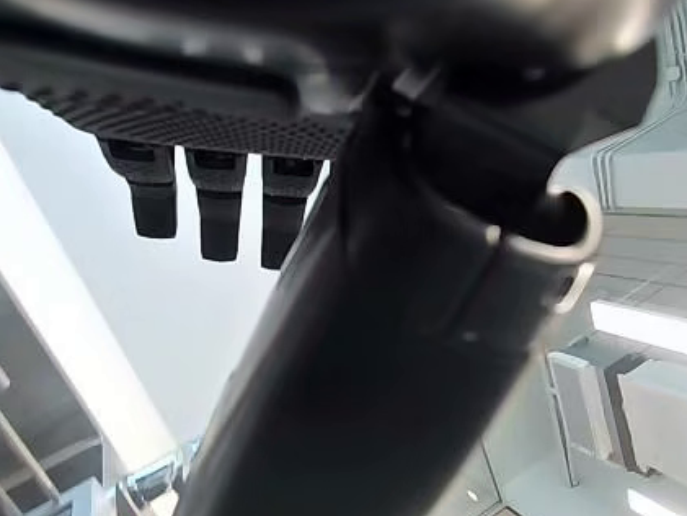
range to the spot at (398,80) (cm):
5.4
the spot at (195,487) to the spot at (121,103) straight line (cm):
5.9
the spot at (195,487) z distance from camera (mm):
77
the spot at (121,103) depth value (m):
0.061
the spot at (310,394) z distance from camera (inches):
2.5
